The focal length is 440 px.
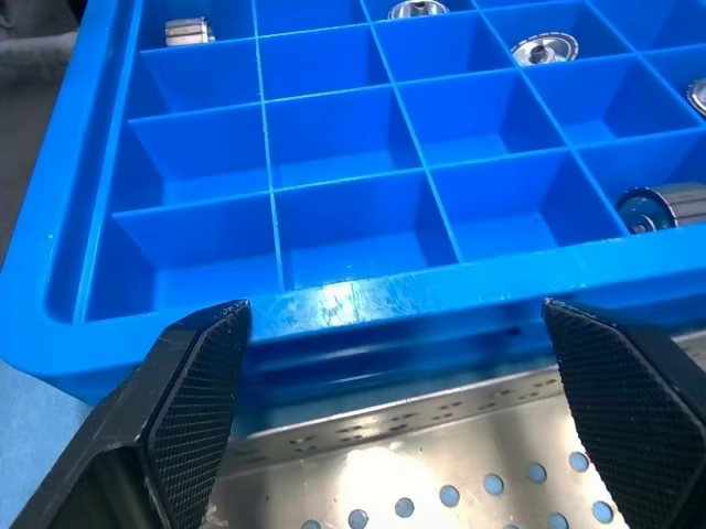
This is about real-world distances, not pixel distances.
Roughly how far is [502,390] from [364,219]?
0.08 m

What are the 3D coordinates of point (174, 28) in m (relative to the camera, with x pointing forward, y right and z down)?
(0.202, -0.081, -0.111)

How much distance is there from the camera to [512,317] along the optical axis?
108 millimetres

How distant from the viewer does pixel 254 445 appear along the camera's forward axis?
4.74 inches

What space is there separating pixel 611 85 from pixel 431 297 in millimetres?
159

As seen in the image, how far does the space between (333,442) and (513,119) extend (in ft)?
0.49

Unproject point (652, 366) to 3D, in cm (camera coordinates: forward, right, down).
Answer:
(6.9, 4.9, 1.6)

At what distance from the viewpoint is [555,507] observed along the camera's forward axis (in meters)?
0.13

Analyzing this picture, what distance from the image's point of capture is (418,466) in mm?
138

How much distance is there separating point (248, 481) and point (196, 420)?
0.260ft

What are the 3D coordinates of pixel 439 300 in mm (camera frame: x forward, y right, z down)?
(97, 21, 8)

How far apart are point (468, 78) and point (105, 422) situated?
0.568ft

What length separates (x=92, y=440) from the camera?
0.188ft

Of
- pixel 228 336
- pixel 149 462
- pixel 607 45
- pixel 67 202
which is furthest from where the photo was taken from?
pixel 607 45

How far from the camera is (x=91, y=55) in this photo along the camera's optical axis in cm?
15.4

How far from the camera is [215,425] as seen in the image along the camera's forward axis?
0.08 meters

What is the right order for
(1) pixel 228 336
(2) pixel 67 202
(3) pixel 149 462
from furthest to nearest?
(2) pixel 67 202, (1) pixel 228 336, (3) pixel 149 462

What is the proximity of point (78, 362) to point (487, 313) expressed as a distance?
9.0cm

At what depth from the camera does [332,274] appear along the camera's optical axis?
0.16 metres

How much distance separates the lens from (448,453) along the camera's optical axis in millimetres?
140

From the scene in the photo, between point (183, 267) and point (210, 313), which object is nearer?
point (210, 313)

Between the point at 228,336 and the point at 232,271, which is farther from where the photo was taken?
the point at 232,271
